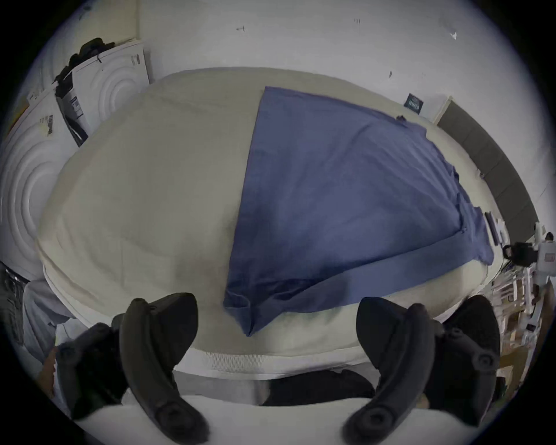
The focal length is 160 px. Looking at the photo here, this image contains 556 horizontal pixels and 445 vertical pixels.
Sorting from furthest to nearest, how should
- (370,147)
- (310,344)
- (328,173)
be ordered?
(370,147) → (328,173) → (310,344)

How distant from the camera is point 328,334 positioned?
0.149 metres

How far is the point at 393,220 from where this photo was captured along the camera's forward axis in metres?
0.201

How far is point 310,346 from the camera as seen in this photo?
142 millimetres

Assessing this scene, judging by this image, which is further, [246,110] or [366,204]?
[246,110]

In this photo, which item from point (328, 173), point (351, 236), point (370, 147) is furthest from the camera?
point (370, 147)

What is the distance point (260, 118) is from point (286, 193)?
191mm

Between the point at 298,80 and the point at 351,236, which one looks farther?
the point at 298,80

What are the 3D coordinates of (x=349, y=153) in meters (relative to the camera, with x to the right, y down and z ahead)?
(0.123, -0.121, 0.252)

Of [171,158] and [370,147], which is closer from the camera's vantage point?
[171,158]

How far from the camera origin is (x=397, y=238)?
0.622 feet

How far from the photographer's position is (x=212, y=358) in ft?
0.399

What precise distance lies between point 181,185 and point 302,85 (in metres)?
0.553

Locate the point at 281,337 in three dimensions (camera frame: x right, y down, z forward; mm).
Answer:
(3, 117, 142)

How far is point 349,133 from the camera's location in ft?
0.942

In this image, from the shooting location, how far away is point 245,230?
173 mm

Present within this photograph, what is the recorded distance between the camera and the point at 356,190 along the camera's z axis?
0.704 ft

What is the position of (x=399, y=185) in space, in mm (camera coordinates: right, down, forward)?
(215, -66, 236)

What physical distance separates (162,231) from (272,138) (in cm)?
21.4

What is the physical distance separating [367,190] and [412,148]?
318 mm

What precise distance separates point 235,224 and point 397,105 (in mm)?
1238

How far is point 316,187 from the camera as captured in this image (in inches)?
8.18

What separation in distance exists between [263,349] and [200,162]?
0.248m
